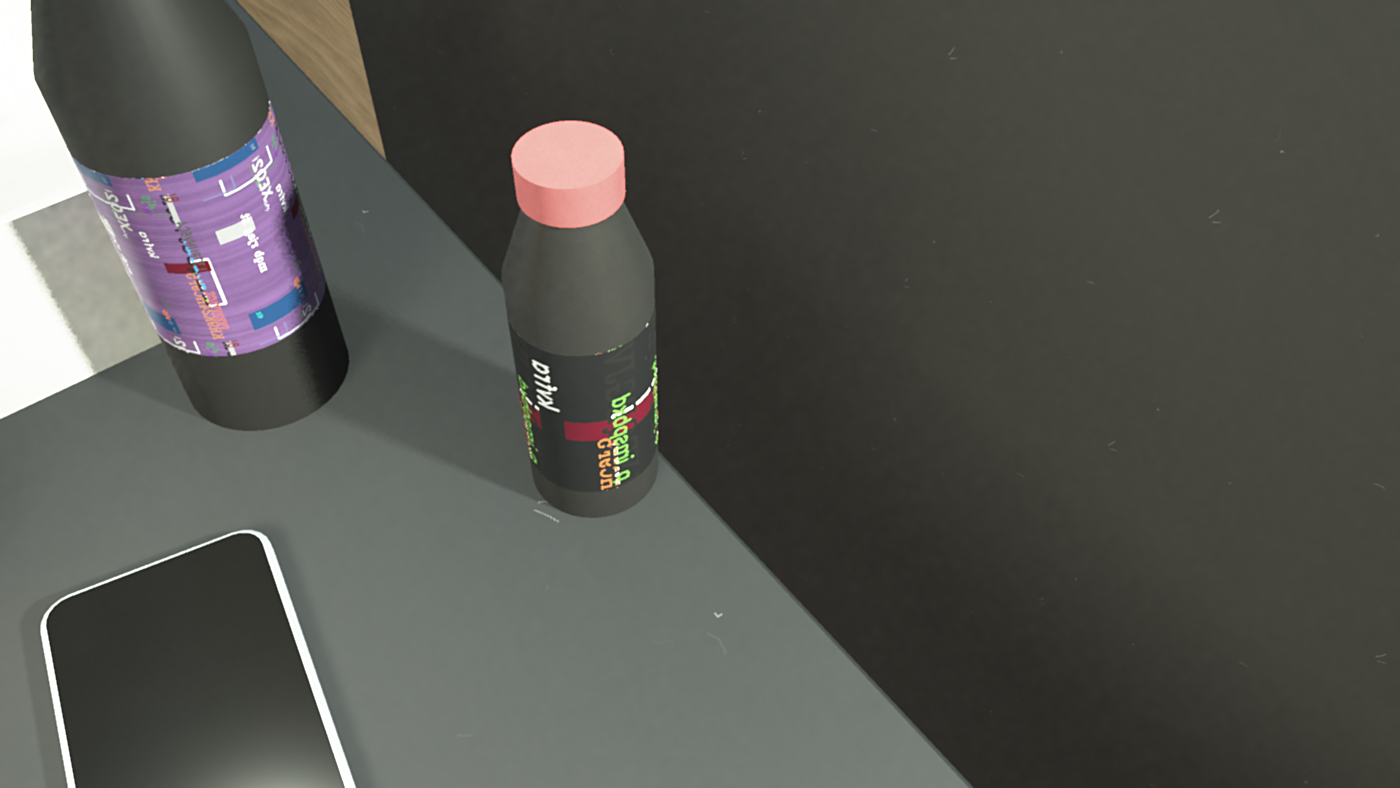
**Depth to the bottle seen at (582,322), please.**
32.5 centimeters

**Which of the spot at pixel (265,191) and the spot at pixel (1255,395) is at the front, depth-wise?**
The spot at pixel (265,191)

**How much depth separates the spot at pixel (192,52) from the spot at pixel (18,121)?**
21.8 centimeters

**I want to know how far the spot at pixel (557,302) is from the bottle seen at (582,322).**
0.9 centimeters

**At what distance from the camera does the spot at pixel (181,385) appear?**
43.4 centimeters

